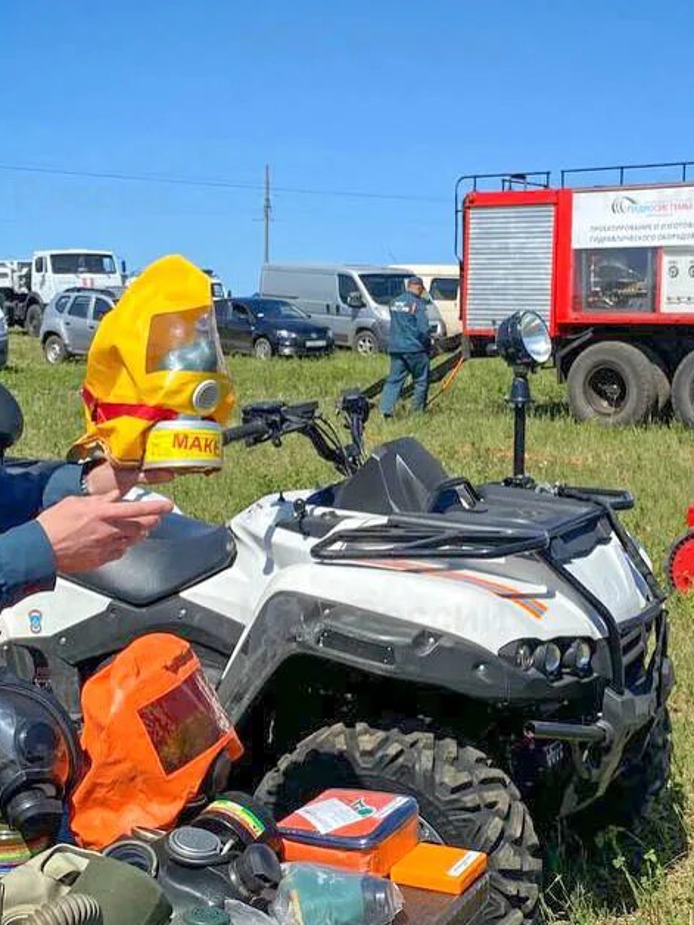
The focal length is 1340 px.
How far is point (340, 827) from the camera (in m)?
2.299
